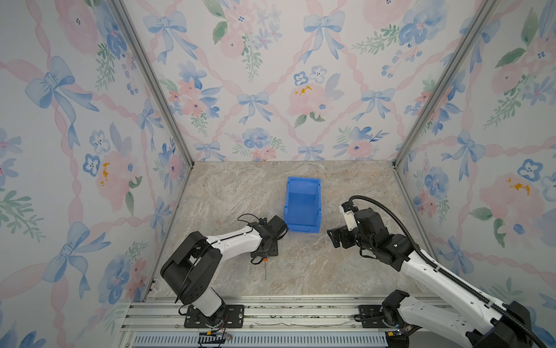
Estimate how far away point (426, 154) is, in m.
1.02
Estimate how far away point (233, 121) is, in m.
1.06
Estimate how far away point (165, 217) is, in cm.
102.0
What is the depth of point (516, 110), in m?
0.63
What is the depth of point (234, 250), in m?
0.54
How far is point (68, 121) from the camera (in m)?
0.53
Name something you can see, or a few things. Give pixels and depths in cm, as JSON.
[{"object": "aluminium base rail", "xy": [261, 313], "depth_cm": 77.5}, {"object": "perforated metal vent strip", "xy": [183, 340], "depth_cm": 71.5}]
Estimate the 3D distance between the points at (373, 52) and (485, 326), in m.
0.88
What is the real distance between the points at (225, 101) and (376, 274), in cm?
96.8
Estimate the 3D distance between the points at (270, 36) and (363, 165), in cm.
78.9
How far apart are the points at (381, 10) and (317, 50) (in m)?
0.23
